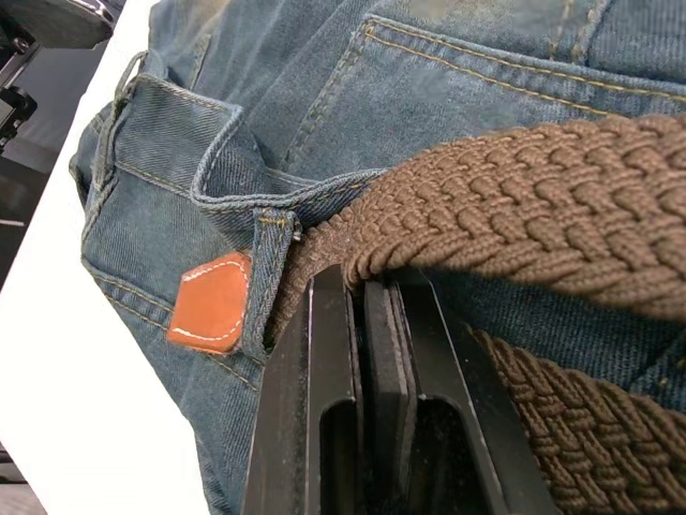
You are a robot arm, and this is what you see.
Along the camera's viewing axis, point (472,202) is 6.6 centimeters out.
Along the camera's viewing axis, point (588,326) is 7.7 centimeters out.
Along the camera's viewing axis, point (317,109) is 14.9 centimeters out.
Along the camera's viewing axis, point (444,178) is 7.2 centimeters out.
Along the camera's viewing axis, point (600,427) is 6.8 centimeters out.
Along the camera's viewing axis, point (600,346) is 7.6 centimeters out.
